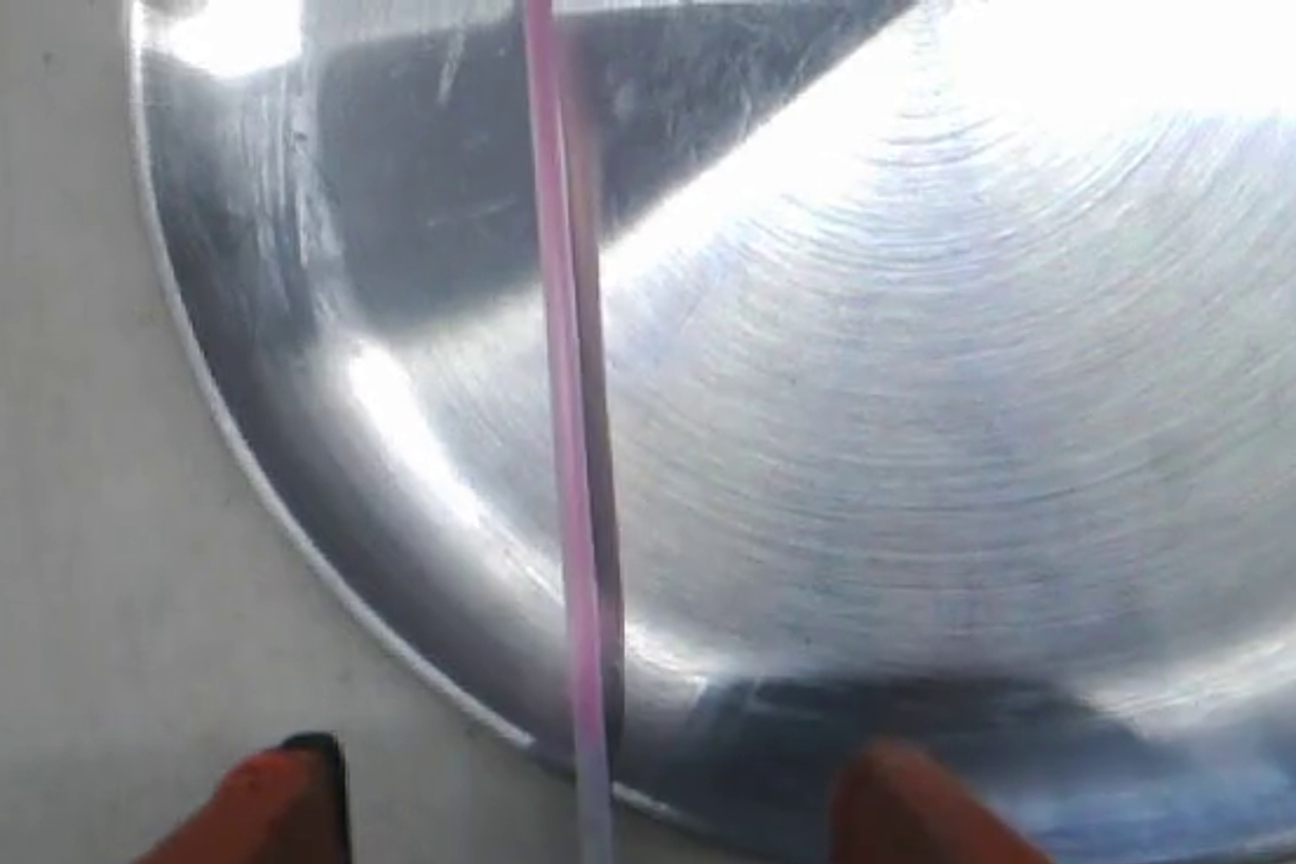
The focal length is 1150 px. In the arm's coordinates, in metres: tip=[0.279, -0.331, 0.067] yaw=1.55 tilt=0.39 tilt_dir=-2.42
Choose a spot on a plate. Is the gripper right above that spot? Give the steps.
Plate: pixel (977, 306)
Spot straight below the gripper: (716, 674)
Error right in the picture ~ 0.039 m
Error up in the picture ~ 0.059 m
Picture right, in the arm's axes = (cos(yaw), sin(yaw)) = (cos(1.55), sin(1.55)) = (0.021, 1.000)
Picture up, in the arm's axes = (-sin(yaw), cos(yaw)) = (-1.000, 0.021)
Move = error right * picture right + error up * picture up = 0.039 * (0.021, 1.000) + 0.059 * (-1.000, 0.021) = (-0.058, 0.040) m
Target = tip + move = (0.279, -0.331) + (-0.058, 0.040) = (0.221, -0.291) m
Distance to move = sqrt((-0.058)**2 + 0.040**2) = 0.070 m
Lined up (within 0.02 m)? 0.070 >= 0.02, so no
